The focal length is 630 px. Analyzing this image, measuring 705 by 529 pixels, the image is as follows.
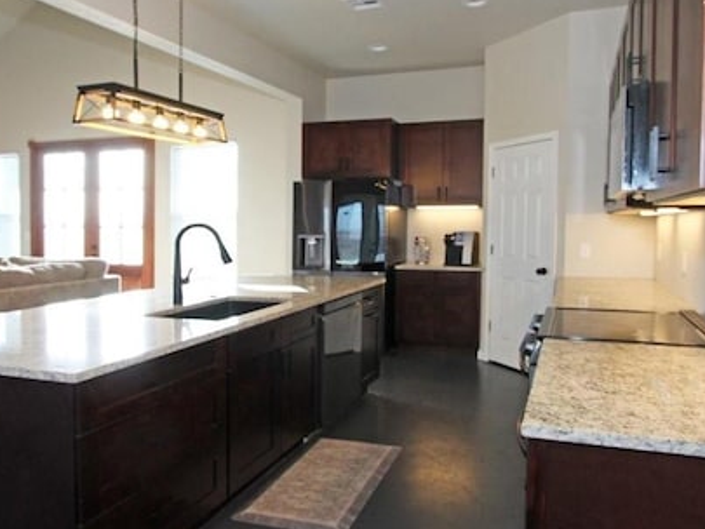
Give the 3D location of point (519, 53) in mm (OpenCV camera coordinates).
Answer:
(1433, -1841, 5530)

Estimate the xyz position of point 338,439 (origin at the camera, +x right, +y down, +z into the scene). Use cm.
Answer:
(-10, 107, 396)

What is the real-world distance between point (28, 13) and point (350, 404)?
6.70m

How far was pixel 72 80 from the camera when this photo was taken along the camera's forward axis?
24.4 feet

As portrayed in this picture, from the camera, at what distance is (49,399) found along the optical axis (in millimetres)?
1931

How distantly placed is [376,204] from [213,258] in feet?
7.01

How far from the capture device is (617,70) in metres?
3.69

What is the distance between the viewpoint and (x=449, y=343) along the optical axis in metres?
6.58

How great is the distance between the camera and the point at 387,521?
293cm

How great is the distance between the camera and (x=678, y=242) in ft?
12.7

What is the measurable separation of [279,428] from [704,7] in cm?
277

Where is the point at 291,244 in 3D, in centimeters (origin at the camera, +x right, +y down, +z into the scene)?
(-65, -21, 651)

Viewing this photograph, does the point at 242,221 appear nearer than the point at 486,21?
No

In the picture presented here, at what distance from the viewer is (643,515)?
1446 millimetres

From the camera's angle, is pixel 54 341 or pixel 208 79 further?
pixel 208 79

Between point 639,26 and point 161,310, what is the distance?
2.37 m

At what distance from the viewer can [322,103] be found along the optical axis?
7140 mm

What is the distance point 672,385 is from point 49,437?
72.8 inches

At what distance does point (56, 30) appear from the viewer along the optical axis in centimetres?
744

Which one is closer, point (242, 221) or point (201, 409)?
point (201, 409)

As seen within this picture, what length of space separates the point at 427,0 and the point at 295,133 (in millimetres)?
2296

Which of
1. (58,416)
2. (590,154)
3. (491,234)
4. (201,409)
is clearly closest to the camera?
(58,416)

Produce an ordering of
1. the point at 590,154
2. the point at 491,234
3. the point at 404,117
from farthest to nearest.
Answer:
the point at 404,117
the point at 491,234
the point at 590,154
